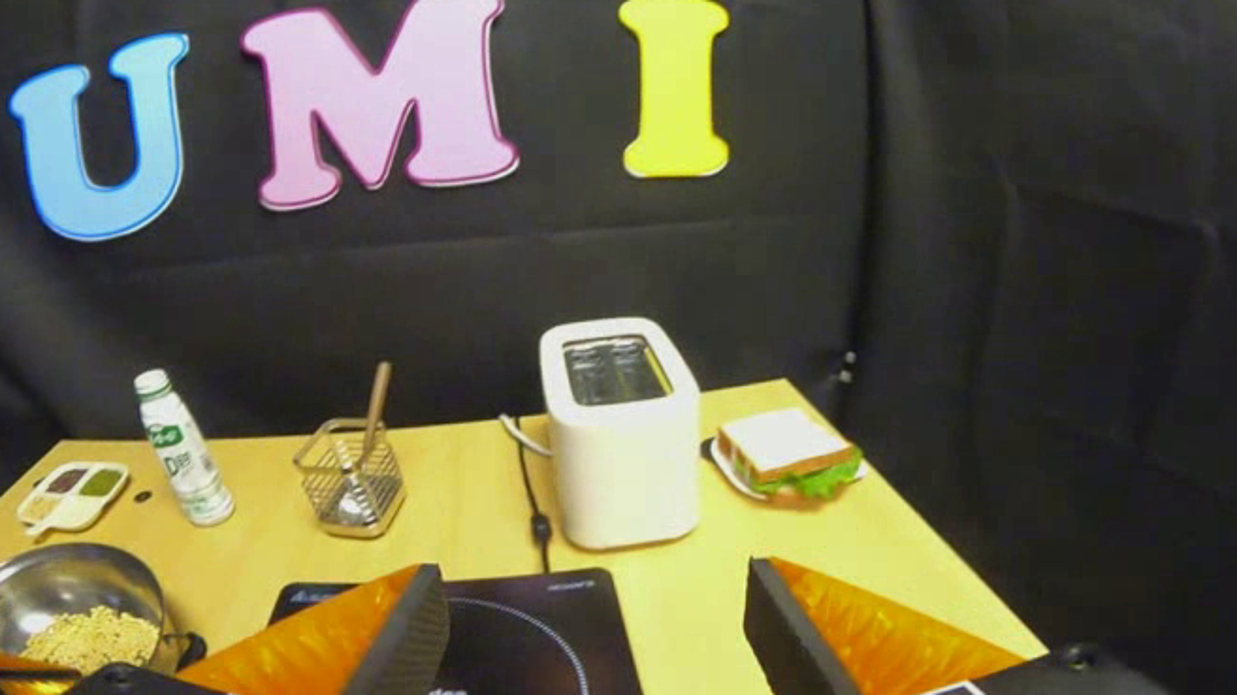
Q1. If the bottle located at (172, 428) stays put and the sandwich is nudged sideways toward it, is the sandwich nudged right or left?
A1. Left

Q2. When the wrist drifts right in the image from above the bottle located at (172, 428), is it going toward or away from the sandwich?
A2. Toward

